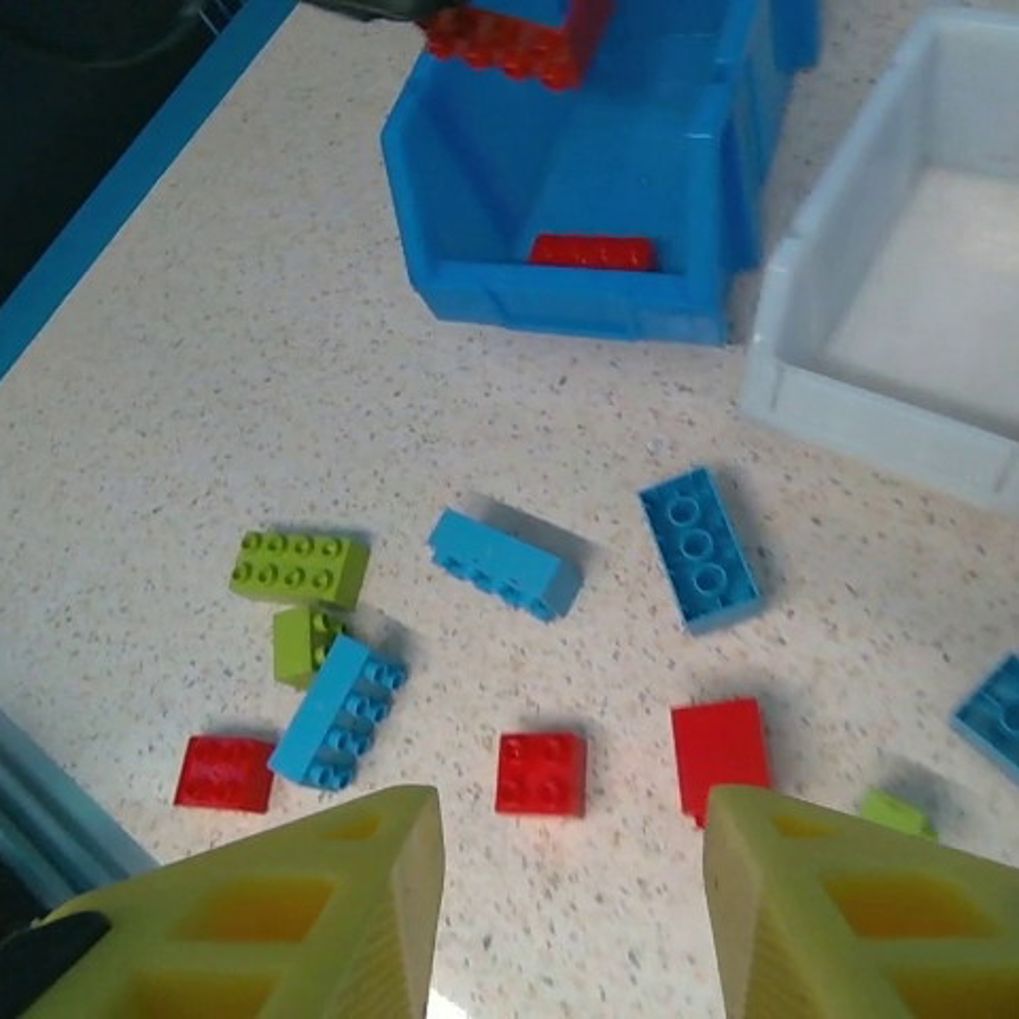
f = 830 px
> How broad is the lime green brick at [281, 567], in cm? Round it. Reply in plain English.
The lime green brick at [281, 567] is roughly 3cm across.
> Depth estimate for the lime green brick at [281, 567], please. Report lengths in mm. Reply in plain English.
From the lens, the lime green brick at [281, 567] is about 404mm away.
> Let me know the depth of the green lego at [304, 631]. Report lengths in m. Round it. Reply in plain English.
From where the picture was taken, the green lego at [304, 631] is about 0.37m away.
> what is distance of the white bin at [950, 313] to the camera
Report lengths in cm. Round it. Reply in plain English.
The range from the camera to the white bin at [950, 313] is 36cm.
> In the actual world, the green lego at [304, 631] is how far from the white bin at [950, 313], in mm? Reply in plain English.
From the green lego at [304, 631] to the white bin at [950, 313] it is 319mm.
